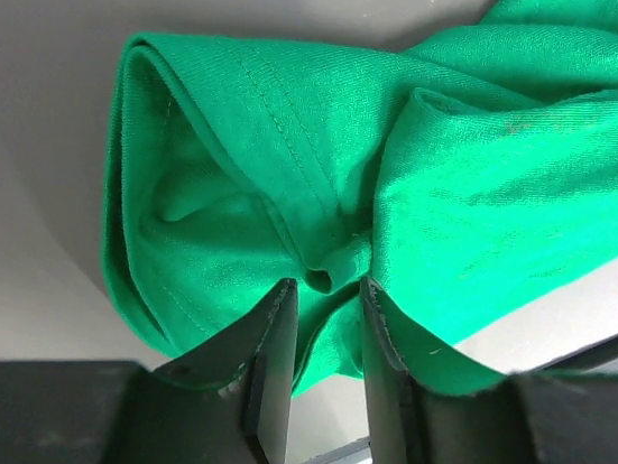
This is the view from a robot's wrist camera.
Which sits further from the lens, the spot at <186, 300> or the spot at <305, 410>? Answer: When the spot at <305, 410> and the spot at <186, 300> are compared by camera distance, the farther is the spot at <305, 410>.
farther from camera: the spot at <582, 160> than the spot at <437, 274>? Answer: no
whats closer to the camera the spot at <405, 299> or the spot at <93, 457> Answer: The spot at <405, 299> and the spot at <93, 457> differ in depth, and the closer of them is the spot at <93, 457>.
How far off is the spot at <553, 33> from whoever took this picture? Answer: The range from the camera to the spot at <553, 33> is 126 mm.
